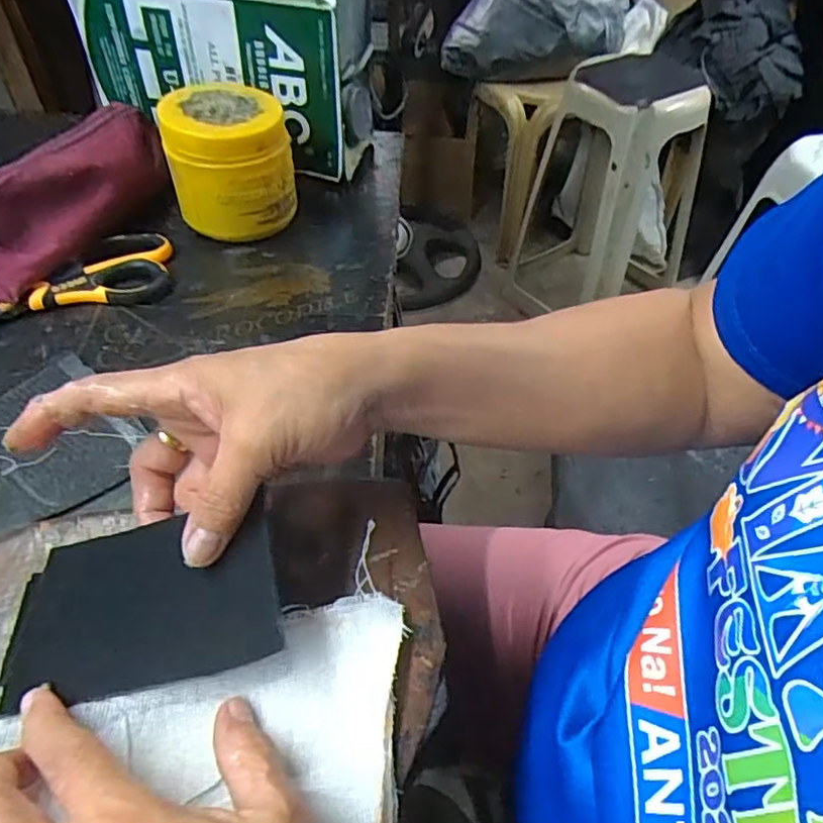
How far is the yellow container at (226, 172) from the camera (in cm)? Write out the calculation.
Edges: (226, 83), (226, 242)
Real size ≈ 12.9 cm
Apparent size = 242 - 83 = 159 px
Focal length ≈ 630 px
Depth = focal length × real size / apparent size = 630 × 12.9 / 159 = 51.1 cm
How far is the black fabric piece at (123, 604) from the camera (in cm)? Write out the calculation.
Edges: (2, 660), (277, 584)
Real size ≈ 12.1 cm
Apparent size = √((277 - 2)² + (660 - 584)²) = 285 px
Depth = focal length × real size / apparent size = 630 × 12.1 / 285 = 26.7 cm
